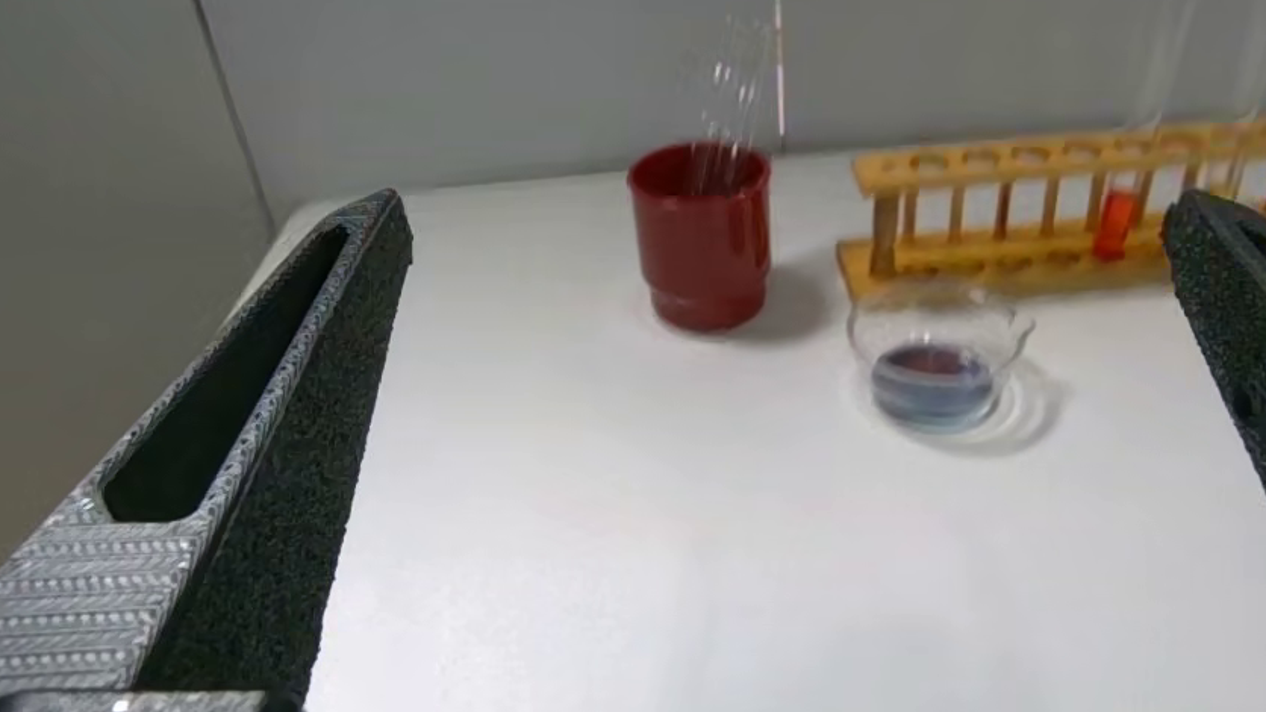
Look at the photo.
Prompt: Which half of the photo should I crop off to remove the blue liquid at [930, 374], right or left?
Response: right

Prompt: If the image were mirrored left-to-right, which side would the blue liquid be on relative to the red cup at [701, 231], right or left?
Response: left

